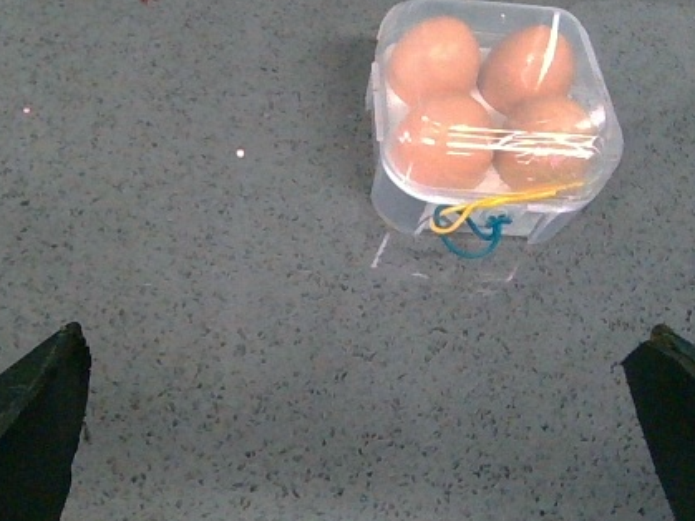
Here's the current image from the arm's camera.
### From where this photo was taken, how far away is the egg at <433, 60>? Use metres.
0.286 m

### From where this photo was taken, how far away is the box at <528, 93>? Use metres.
0.292 m

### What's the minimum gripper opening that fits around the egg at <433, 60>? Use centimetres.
4.3 cm

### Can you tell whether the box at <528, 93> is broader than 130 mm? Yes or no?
No

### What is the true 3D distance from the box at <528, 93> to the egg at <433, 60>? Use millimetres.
46 mm

